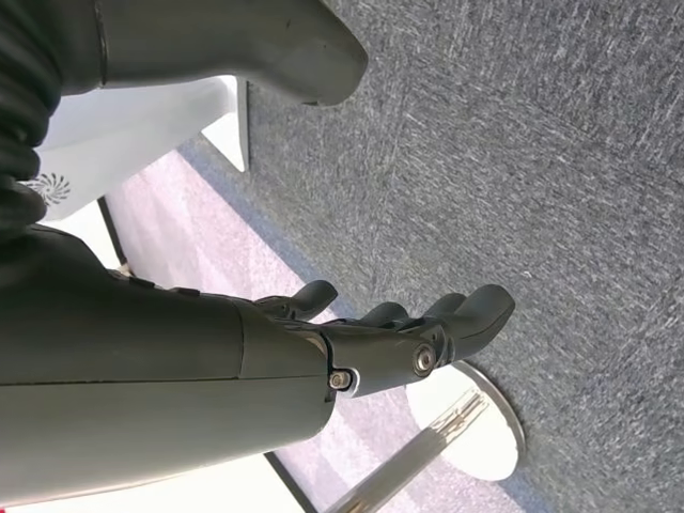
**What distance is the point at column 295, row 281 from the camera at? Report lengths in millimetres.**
It's about 1449 mm away.

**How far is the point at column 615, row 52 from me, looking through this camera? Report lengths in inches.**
Depth: 20.1 in.

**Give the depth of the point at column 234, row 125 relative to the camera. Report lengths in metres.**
Around 1.267 m.

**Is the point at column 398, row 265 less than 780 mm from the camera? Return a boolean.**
False

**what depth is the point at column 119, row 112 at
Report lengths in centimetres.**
About 109.2 cm from the camera.

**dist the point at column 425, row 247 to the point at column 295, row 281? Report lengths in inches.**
Roughly 24.7 in in a straight line.

